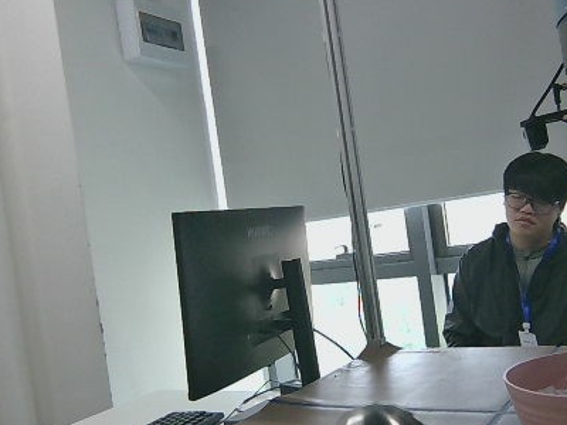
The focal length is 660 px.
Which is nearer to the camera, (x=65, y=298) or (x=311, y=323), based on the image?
(x=311, y=323)

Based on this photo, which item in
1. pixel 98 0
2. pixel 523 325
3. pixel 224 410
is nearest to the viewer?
pixel 224 410

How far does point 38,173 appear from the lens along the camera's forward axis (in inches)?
101.13

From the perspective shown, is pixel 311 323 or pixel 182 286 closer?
pixel 182 286

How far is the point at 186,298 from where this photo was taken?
3.656 ft

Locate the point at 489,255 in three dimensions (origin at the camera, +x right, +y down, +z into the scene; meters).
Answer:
(0.655, 0.137, 2.051)

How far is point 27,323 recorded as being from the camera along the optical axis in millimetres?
2639

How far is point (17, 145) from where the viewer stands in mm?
2616

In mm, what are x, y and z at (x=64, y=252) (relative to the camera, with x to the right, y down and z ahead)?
(-811, 152, 2521)

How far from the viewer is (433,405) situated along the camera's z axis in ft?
3.15

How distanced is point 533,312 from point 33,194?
1.86m

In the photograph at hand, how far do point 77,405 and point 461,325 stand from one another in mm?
1471

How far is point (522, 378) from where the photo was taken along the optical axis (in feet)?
2.48

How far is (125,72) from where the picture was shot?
9.049 ft

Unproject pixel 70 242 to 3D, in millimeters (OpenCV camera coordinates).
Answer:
(-784, 115, 2502)

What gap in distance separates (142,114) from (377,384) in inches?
77.02

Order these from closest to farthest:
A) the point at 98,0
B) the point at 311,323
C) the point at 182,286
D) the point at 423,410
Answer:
1. the point at 423,410
2. the point at 182,286
3. the point at 311,323
4. the point at 98,0

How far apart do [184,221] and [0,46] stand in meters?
1.87

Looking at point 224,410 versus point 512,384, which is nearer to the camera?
point 512,384

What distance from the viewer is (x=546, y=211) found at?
6.247 ft

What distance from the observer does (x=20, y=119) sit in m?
2.60

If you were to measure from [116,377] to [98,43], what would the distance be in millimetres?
1285

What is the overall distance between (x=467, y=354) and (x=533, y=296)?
2.529ft
